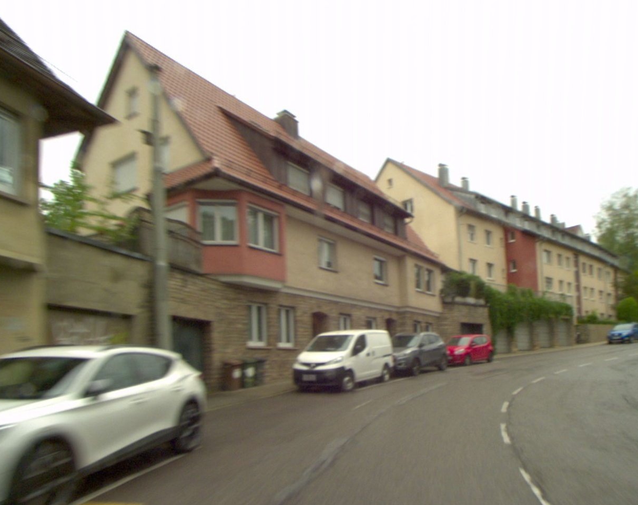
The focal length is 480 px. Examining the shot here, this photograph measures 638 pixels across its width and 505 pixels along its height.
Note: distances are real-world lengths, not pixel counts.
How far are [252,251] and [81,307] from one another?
6245mm

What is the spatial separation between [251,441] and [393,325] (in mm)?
17499

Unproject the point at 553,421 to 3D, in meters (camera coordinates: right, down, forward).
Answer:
(4.57, 3.24, 8.65)

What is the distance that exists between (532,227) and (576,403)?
1551 inches

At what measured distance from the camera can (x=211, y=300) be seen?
47.8 ft

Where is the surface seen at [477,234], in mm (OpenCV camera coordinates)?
(12960, -1332, 39295)

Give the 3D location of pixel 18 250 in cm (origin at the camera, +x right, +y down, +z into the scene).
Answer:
(-474, 3, 802)

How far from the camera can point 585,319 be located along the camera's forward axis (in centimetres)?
4707

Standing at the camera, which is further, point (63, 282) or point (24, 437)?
point (63, 282)

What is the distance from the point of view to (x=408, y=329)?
2425 centimetres

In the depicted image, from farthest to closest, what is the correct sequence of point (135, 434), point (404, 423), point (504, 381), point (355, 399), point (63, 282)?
point (504, 381) → point (355, 399) → point (63, 282) → point (404, 423) → point (135, 434)

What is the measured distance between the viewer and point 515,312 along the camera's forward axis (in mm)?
30650

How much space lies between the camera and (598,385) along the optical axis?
1343 cm

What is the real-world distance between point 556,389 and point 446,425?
6.29 metres

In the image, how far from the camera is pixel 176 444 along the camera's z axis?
6.06 m

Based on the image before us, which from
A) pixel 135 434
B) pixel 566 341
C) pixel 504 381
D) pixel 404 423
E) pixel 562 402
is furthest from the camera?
pixel 566 341

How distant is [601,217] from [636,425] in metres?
75.7

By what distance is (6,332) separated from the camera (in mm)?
8079

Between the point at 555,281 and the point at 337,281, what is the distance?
36036 millimetres

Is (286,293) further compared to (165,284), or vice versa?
(286,293)

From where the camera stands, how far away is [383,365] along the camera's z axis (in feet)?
51.5

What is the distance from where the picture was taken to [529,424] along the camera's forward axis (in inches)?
328

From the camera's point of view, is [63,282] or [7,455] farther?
[63,282]
